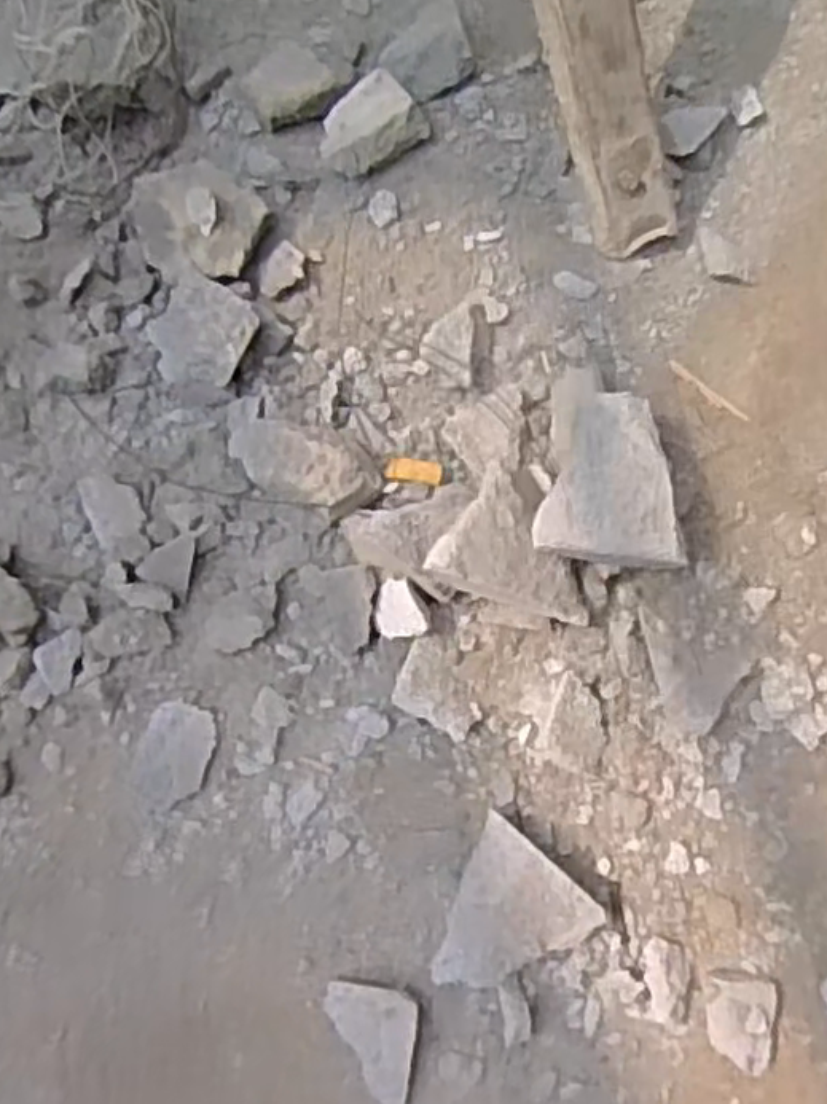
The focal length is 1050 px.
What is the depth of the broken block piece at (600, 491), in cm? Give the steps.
Endpoints: (609, 391), (610, 565)
Physical size: about 7.3 cm
Apparent size = sqrt((610 - 609)^2 + (565 - 391)^2) = 174 px
Depth = focal length * physical size / apparent size = 1050 * 7.3 / 174 = 44.1 cm
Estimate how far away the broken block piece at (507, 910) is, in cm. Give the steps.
Endpoints: (549, 858), (436, 985)
Physical size: about 7.2 cm
Apparent size = sqrt((549 - 436)^2 + (985 - 858)^2) = 170 px
Depth = focal length * physical size / apparent size = 1050 * 7.2 / 170 = 44.5 cm
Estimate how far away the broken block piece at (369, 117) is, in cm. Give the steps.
Endpoints: (325, 164), (411, 95)
Physical size: about 5.6 cm
Apparent size = sqrt((411 - 325)^2 + (164 - 95)^2) = 110 px
Depth = focal length * physical size / apparent size = 1050 * 5.6 / 110 = 53.5 cm
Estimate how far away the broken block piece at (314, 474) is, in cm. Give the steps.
Endpoints: (229, 443), (380, 485)
Physical size: about 7.3 cm
Apparent size = sqrt((380 - 229)^2 + (485 - 443)^2) = 157 px
Depth = focal length * physical size / apparent size = 1050 * 7.3 / 157 = 48.8 cm
